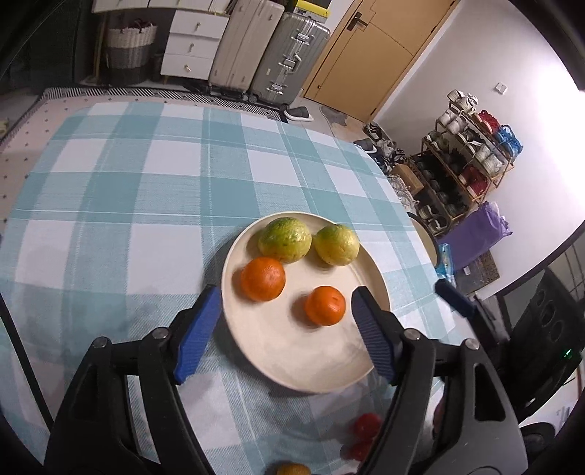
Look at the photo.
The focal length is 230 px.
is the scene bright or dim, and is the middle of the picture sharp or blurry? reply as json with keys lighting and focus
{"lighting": "bright", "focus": "sharp"}
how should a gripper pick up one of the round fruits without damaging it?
grip gently around the sides
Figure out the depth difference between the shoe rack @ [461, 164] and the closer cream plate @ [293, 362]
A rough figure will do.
Close to 123 cm.
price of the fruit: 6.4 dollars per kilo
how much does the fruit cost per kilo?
6.4 dollars
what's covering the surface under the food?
it's covered with a blue and white checked cloth.
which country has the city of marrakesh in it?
marrakesh is in morocco.
